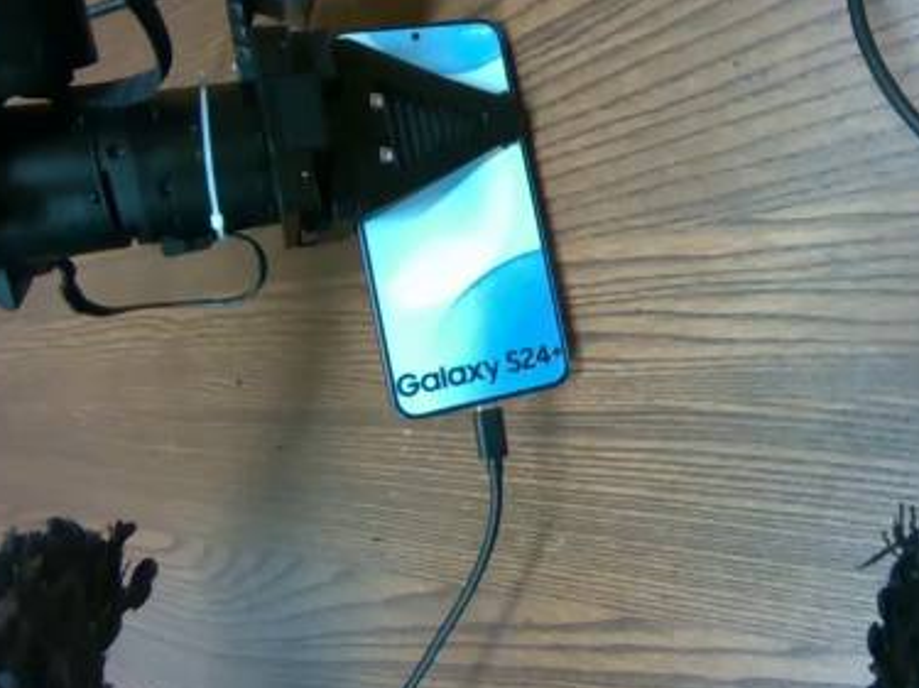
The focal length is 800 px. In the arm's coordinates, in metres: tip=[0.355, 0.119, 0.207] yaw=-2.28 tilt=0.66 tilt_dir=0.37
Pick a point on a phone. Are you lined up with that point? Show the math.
Phone: pixel (454, 243)
Spot straight below the gripper: (872, 306)
Gap right in the image: about -0.158 m
Gap up in the image: about 0.015 m
Image right, in the arm's axes = (cos(yaw), sin(yaw)) = (cos(-2.28), sin(-2.28)) = (-0.651, -0.759)
Image up, in the arm's axes = (-sin(yaw), cos(yaw)) = (0.759, -0.651)
Move = gap right * image right + gap up * image up = -0.158 * (-0.651, -0.759) + 0.015 * (0.759, -0.651) = (0.114, 0.110) m
Target = tip + move = (0.355, 0.119) + (0.114, 0.110) = (0.469, 0.229) m
Distance to move = sqrt(0.114^2 + 0.110^2) = 0.158 m
Lined up (within 0.02 m)? 0.158 >= 0.02, so no
